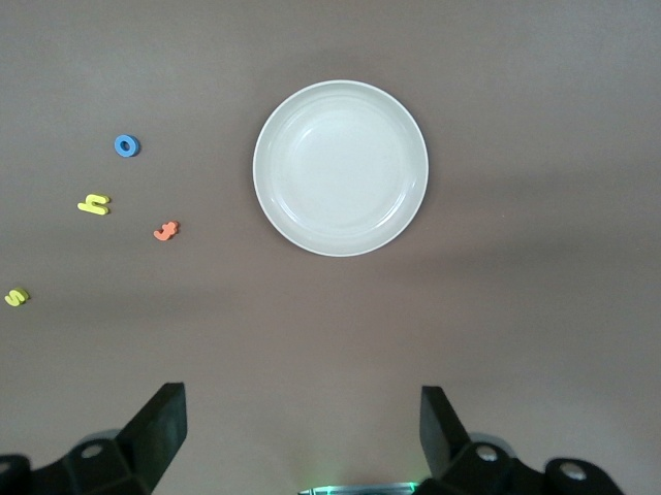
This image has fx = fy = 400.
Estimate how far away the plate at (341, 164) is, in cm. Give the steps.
Physical size: about 19.9 cm
Edge pixels: (340, 80), (340, 256)
Size in the image = 256 - 80 = 176 px
Depth = focal length * physical size / size in the image = 400 * 19.9 / 176 = 45.2 cm
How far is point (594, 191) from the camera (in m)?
0.47
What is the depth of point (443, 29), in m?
0.42
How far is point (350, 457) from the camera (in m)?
0.61
